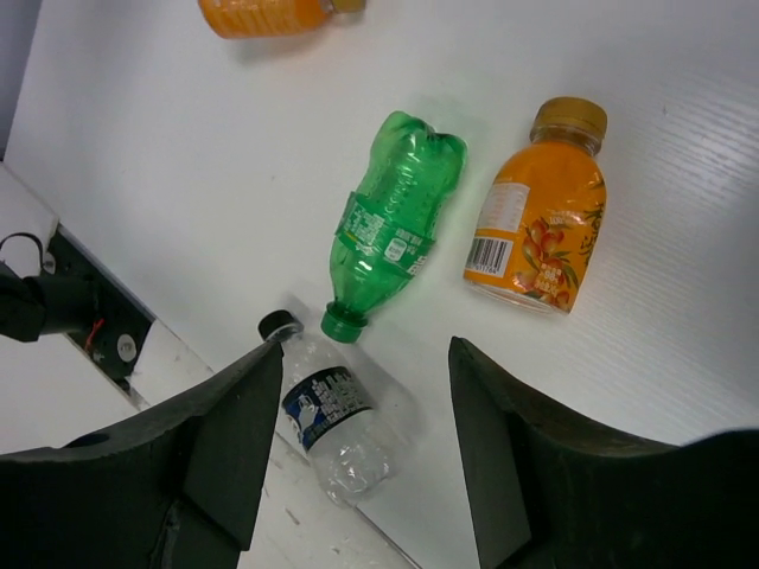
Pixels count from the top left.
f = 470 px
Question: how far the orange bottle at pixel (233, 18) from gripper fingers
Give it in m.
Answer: 0.310m

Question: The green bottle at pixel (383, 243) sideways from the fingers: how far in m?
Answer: right 0.007m

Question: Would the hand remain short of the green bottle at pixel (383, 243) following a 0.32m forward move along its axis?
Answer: no

